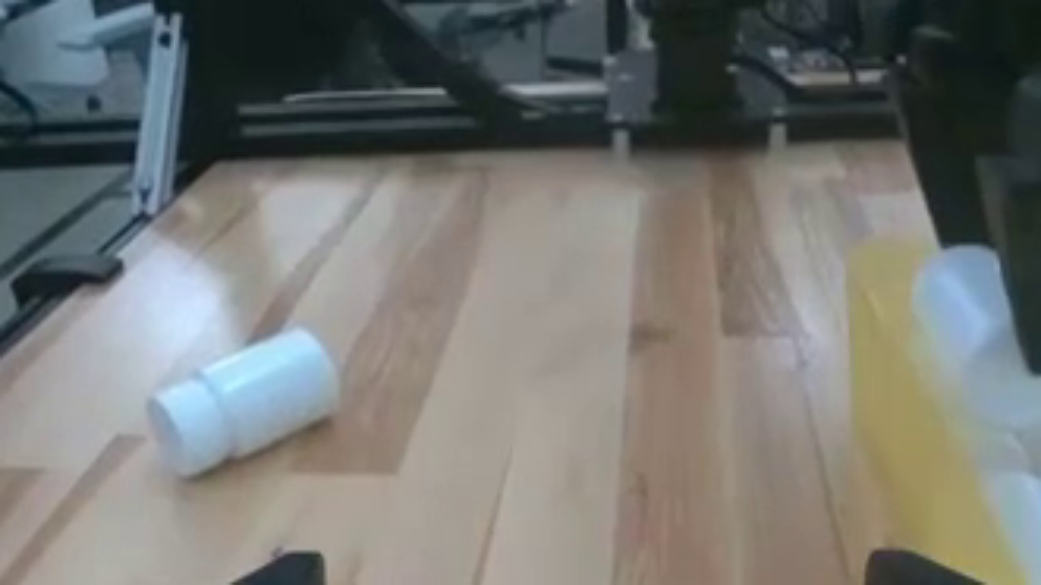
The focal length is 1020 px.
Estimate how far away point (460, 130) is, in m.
0.743
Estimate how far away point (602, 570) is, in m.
0.346
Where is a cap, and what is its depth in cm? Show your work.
Location: (187, 410)
Opposite edges: (175, 388), (208, 470)
Span in the image = sqrt((208 - 175)**2 + (470 - 388)**2) = 88 px
Real span ~ 3.4 cm
Distance from the camera = focal length * real span / span in the image = 1020 * 3.4 / 88 = 39.4 cm
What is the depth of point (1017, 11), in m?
0.268
